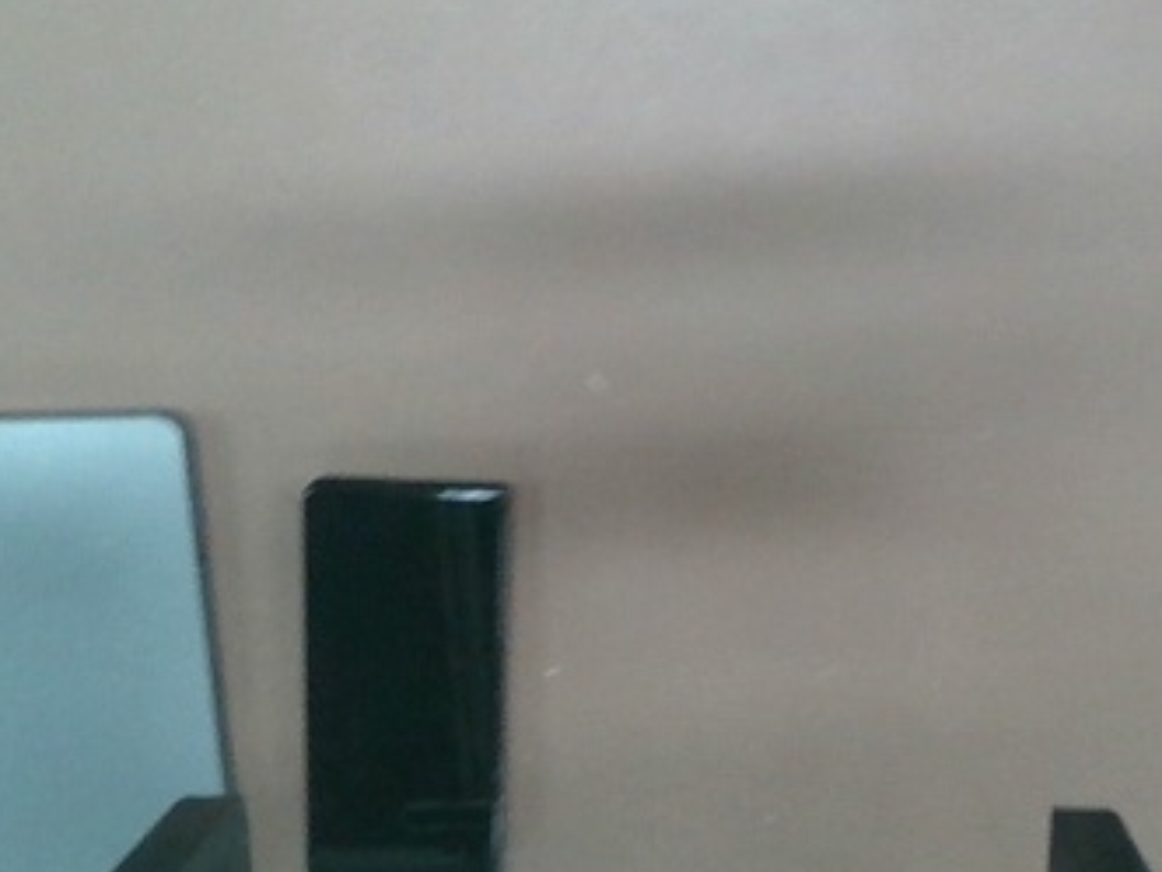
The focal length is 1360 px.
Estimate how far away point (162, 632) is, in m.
0.486
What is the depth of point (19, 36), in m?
0.449
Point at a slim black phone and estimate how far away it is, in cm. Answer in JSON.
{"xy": [400, 551], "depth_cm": 48.1}
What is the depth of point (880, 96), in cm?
45.8
